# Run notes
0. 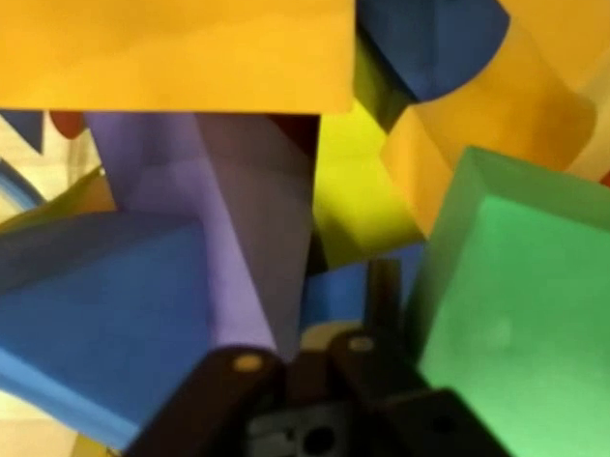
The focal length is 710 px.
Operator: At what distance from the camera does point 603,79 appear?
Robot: Approximately 14.3 cm
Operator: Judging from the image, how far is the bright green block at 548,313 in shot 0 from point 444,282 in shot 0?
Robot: Approximately 2.1 cm
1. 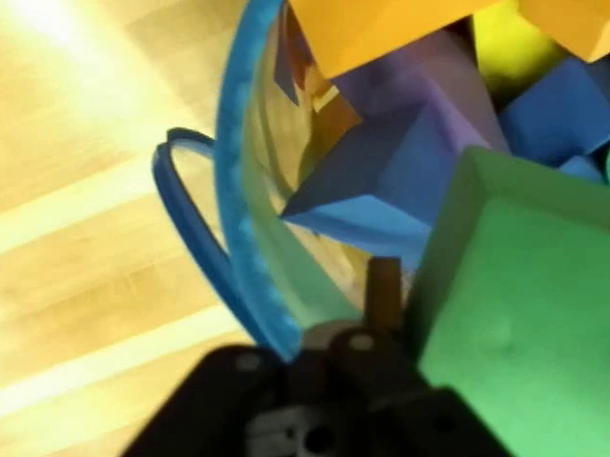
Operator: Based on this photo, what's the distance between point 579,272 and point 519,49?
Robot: Approximately 19.0 cm
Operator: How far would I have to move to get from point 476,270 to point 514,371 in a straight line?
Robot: Approximately 2.2 cm
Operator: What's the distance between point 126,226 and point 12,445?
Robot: Approximately 23.1 cm
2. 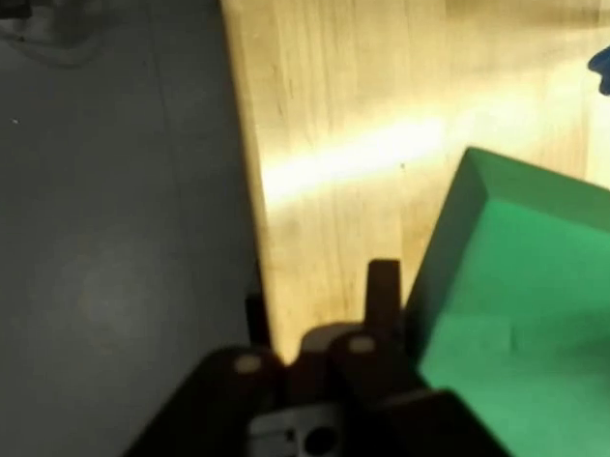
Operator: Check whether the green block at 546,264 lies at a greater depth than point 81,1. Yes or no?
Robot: No
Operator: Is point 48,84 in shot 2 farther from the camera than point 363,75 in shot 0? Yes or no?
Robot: Yes
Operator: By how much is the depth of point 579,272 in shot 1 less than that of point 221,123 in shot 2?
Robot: 123.6 cm
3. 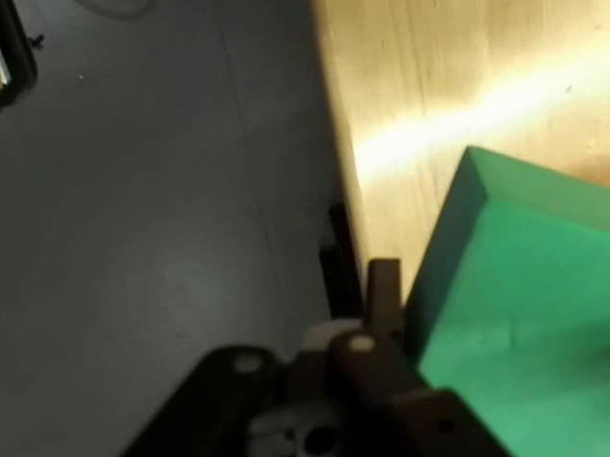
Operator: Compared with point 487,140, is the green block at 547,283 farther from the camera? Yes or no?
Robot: No
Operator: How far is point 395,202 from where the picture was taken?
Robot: Approximately 33.9 cm
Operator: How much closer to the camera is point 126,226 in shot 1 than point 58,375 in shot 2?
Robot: 104.7 cm
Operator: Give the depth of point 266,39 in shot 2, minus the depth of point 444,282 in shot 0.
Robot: 17.1 cm
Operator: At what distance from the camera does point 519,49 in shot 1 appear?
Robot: Approximately 29.4 cm
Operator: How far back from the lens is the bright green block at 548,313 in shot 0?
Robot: Approximately 13.1 cm
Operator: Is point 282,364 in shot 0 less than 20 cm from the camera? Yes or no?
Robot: Yes
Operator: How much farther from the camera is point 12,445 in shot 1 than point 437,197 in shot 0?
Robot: 40.8 cm
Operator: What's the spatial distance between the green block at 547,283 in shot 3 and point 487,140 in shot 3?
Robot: Approximately 21.2 cm
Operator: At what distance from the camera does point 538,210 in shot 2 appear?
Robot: Approximately 12.4 cm
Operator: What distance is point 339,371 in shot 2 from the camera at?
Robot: Approximately 11.4 cm
